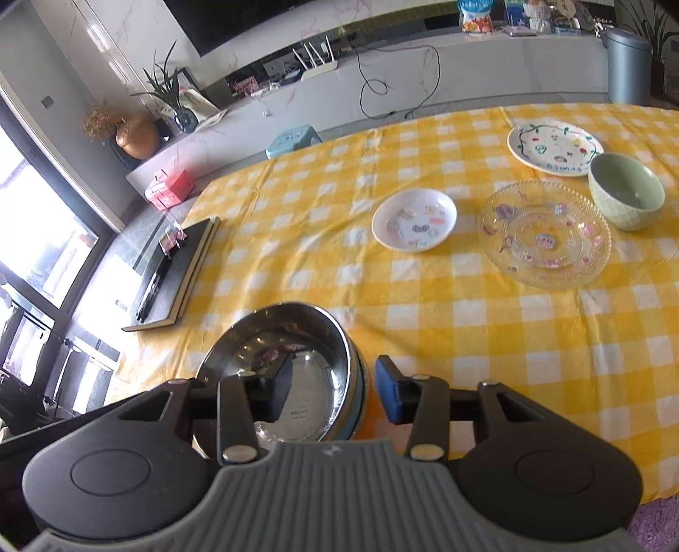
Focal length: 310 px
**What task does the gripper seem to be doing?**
Handling a stack of metal bowls.

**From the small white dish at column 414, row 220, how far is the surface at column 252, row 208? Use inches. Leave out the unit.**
11.2

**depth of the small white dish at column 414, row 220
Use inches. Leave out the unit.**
13.6

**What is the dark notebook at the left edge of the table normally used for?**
It is normally used for writing notes.

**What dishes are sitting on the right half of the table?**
Plates and bowls.

